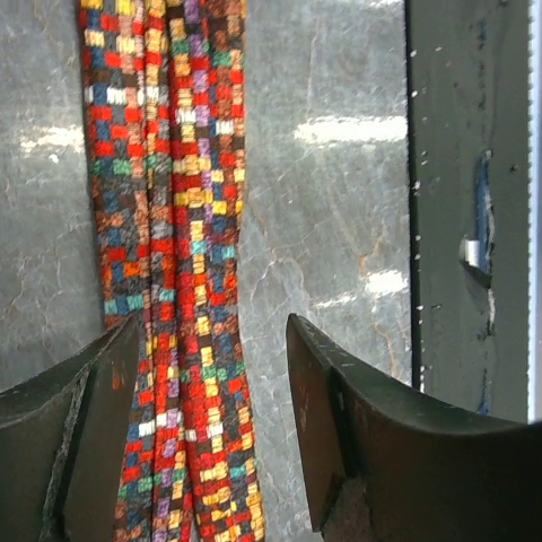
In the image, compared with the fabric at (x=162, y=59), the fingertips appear lower.
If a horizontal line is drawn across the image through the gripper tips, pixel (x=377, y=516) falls below it.
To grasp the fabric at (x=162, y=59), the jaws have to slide left.
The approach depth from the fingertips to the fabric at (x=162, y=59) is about 0.107 m.
